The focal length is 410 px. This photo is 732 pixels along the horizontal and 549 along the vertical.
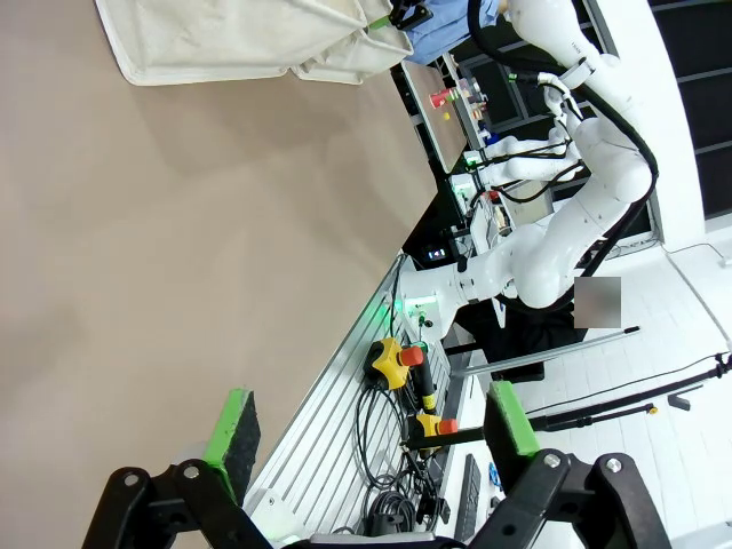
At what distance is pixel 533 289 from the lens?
858mm

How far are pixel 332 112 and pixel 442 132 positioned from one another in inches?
64.76

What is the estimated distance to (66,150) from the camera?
0.217m

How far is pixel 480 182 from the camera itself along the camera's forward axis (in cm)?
204.6

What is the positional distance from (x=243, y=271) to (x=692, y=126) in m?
4.626

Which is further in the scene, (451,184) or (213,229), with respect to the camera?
(451,184)

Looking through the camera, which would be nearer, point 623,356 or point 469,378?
point 469,378

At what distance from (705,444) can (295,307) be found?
7.928 ft

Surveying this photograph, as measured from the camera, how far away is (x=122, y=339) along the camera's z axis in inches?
9.20

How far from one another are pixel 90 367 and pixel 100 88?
20.6cm

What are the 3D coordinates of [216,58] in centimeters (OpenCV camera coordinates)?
(-13.6, -20.2, 32.4)

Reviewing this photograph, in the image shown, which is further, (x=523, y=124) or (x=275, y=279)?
(x=523, y=124)

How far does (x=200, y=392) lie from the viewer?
0.279 metres

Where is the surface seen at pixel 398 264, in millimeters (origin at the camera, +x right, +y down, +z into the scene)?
(86, -42, 1081)

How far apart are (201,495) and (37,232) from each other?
20.1cm

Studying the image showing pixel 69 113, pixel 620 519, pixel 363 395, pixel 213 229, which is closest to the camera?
pixel 620 519

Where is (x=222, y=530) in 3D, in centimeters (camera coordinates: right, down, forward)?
(-3.5, 6.0, 8.3)

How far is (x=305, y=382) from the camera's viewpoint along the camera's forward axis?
0.394 metres

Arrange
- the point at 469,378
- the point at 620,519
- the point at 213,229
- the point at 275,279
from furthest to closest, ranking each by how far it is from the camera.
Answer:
the point at 469,378
the point at 275,279
the point at 213,229
the point at 620,519

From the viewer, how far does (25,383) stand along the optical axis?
0.166 m

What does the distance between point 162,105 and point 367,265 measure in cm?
35.8

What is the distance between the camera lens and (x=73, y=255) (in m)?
0.213

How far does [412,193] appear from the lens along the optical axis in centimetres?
87.3
